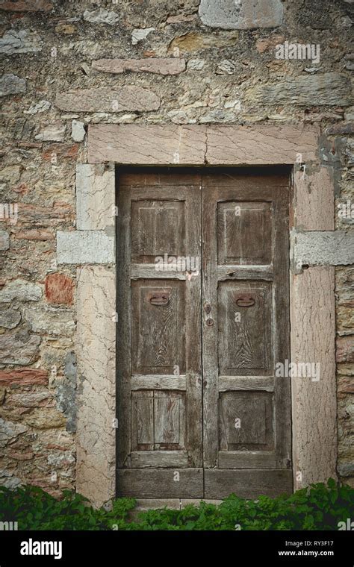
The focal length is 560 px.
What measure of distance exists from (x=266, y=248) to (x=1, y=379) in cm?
188

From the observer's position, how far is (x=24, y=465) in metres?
3.47

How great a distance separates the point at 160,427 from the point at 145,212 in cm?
140

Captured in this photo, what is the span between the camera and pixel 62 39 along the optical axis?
3523mm

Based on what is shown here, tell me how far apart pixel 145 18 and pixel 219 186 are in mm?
1153

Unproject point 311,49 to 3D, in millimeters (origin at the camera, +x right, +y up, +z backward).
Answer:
(844, 1474, -3520)

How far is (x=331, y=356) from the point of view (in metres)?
3.47

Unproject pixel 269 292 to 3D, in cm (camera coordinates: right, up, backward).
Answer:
(61, -6, -366)

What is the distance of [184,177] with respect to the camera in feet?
12.0

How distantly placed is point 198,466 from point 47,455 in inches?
37.9

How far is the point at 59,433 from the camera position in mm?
3479

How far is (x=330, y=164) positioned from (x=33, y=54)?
1.99 meters

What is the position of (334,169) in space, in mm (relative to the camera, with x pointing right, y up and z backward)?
(987, 715, -3510)

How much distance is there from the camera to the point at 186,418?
3.64 meters

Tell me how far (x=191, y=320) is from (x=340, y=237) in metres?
1.08

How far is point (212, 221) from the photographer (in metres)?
3.65

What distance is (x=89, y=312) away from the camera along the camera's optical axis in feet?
11.4

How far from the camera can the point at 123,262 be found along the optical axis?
364cm
